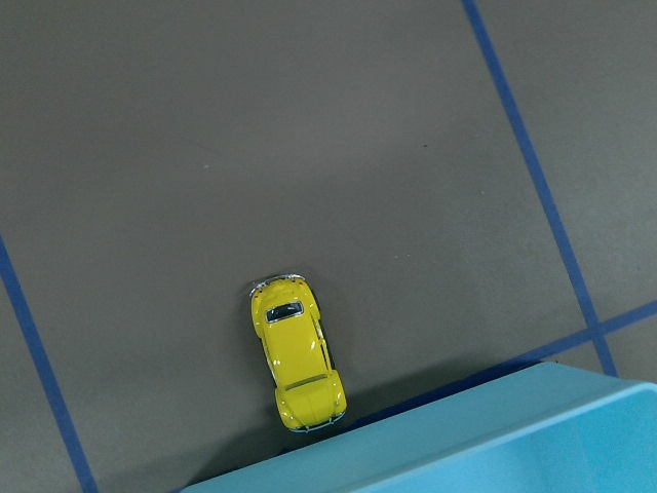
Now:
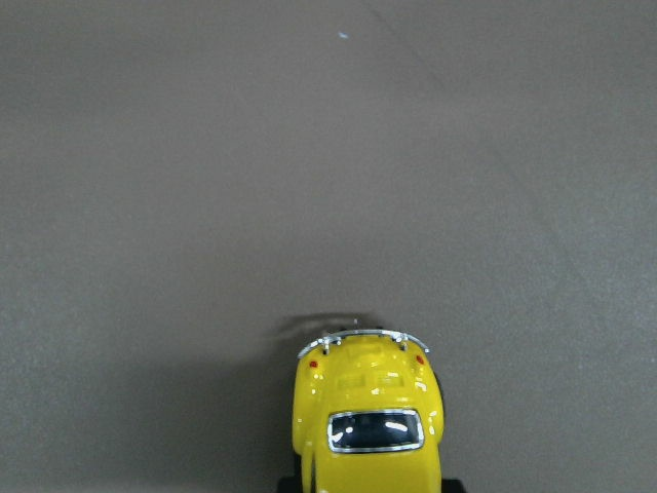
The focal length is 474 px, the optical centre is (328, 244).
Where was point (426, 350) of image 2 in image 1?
[303, 279]
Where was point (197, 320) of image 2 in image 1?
[202, 300]
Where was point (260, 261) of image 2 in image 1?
[220, 266]
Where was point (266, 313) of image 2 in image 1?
[230, 288]
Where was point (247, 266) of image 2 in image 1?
[216, 270]
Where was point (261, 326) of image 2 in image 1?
[230, 294]
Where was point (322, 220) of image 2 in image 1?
[242, 240]
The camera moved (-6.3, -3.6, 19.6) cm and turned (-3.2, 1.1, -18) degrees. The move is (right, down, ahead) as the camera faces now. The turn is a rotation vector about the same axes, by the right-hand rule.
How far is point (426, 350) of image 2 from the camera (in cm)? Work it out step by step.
In image 1: (303, 279)
Lens distortion: small
Without the rotation = (303, 279) rotated by (3.2, -1.1, 18) degrees = (289, 242)
Parallax in x = 289 - 426 = -137 px
Pixels from centre = 289 - 328 = -39 px
Depth = (focal length * move right - pixels from centre * move ahead) / parallax = (474 * (-6.3) - (-39) * 19.6) / (-137) = (-2986.2 - (-764.4)) / (-137) = -2221.8 / (-137) = 16.2 cm
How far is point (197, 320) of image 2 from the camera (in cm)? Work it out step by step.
In image 1: (202, 300)
Lens distortion: small
Without the rotation = (202, 300) rotated by (3.2, -1.1, 18) degrees = (186, 231)
Parallax in y = 231 - 320 = -89 px
Pixels from centre = 231 - 244 = -13 px
Depth = (focal length * move down - pixels from centre * move ahead) / parallax = (474 * (-3.6) - (-13) * 19.6) / (-89) = (-1706.4 - (-254.8)) / (-89) = -1451.6 / (-89) = 16.3 cm
